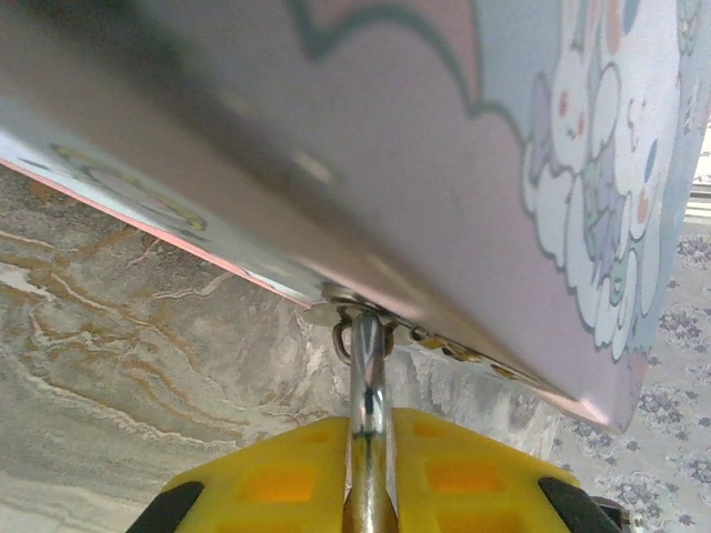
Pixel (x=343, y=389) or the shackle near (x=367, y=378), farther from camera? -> Pixel (x=343, y=389).
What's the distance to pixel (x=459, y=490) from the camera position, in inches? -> 2.5 in.
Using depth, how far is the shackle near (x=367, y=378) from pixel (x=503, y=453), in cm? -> 2.5 cm.
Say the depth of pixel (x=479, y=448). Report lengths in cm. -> 7.0 cm.
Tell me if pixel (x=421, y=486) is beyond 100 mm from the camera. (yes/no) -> No.
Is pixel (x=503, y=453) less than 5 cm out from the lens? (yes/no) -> No.
